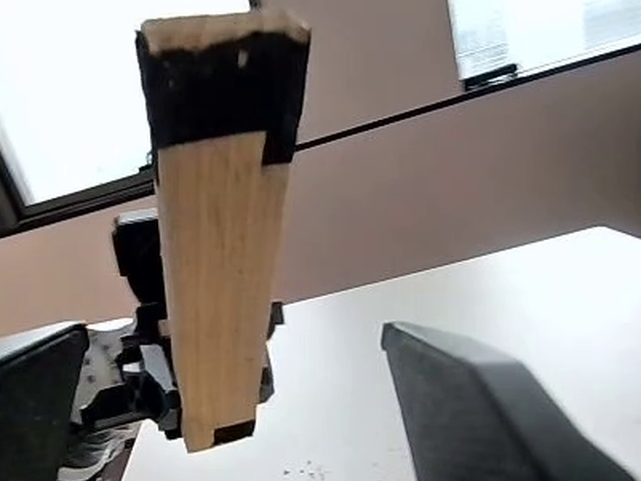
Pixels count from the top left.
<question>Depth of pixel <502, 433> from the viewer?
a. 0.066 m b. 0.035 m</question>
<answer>a</answer>
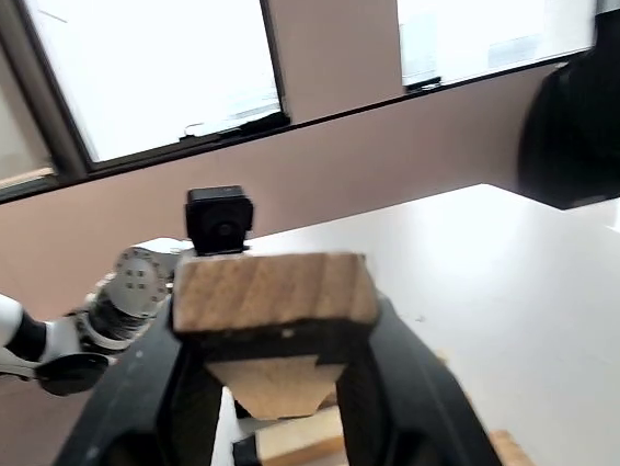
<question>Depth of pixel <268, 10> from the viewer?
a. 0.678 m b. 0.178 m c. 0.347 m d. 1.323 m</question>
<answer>d</answer>
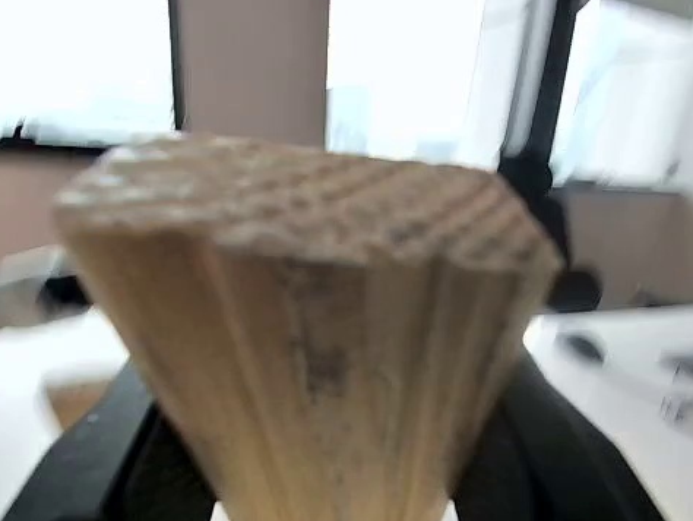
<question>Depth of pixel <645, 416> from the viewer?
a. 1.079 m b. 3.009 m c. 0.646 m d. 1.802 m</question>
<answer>c</answer>
